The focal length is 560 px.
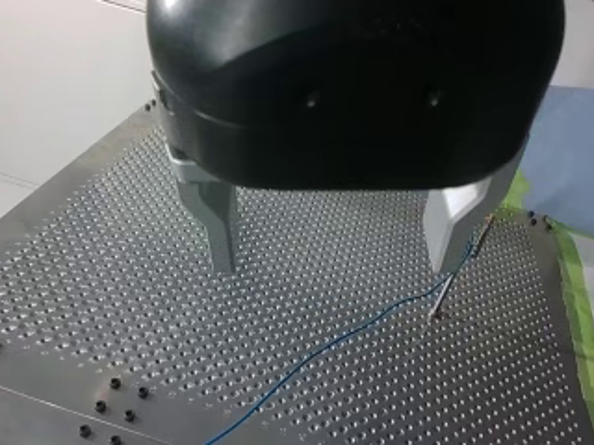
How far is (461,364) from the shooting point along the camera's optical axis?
70.7 centimetres

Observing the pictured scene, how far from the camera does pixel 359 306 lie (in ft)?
2.48

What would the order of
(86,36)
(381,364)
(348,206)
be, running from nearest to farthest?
(381,364) → (348,206) → (86,36)

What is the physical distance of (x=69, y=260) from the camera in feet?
2.31

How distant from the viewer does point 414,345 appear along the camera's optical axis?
0.72 m

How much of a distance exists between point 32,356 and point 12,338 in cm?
3.5

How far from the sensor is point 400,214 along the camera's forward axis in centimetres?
98.8

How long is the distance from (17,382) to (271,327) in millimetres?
282

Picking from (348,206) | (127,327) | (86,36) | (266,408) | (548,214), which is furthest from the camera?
(86,36)

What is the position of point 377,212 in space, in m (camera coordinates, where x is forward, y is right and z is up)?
(0.976, 0.139, 0.018)

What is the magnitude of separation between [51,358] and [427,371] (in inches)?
16.86

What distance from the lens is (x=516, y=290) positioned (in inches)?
34.28

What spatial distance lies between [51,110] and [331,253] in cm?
131.5

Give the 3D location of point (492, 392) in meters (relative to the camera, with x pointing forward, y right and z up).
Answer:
(0.680, 0.236, -0.205)

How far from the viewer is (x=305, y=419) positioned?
585mm

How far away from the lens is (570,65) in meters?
1.53

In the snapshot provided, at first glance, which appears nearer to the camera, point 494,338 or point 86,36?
point 494,338

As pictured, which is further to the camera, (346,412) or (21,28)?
(21,28)

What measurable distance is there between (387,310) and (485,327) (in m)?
0.15

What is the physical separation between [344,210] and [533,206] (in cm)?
54.2

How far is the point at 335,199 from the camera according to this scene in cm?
97.9

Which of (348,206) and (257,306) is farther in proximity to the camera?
(348,206)

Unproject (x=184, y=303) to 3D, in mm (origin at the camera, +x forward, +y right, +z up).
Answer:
(687, -138, -99)
